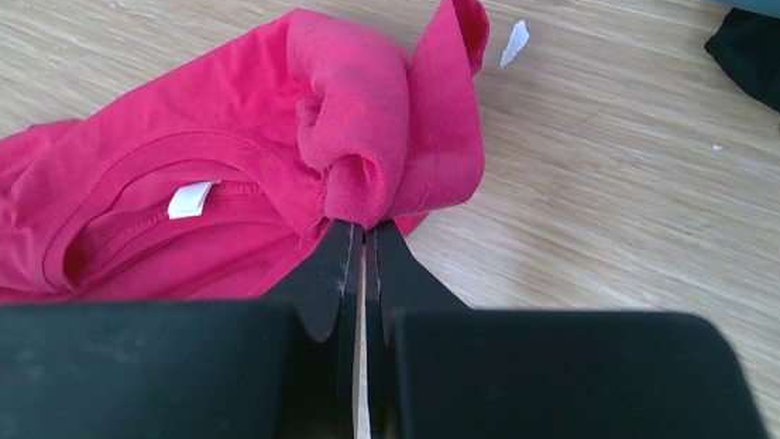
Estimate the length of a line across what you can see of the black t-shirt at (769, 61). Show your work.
Physical size ≈ 3.5 cm
Edges: (760, 100), (779, 20)
Apparent size = √((779 − 760)² + (100 − 20)²) = 82 px
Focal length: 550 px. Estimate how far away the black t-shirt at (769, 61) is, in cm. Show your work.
Depth = focal length × physical size / apparent size = 550 × 3.5 / 82 = 23.5 cm
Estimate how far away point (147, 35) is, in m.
0.398
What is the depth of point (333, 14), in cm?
35.3
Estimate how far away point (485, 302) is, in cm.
29.9
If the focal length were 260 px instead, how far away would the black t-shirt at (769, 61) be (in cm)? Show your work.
Depth = focal length × physical size / apparent size = 260 × 3.5 / 82 = 11.1 cm
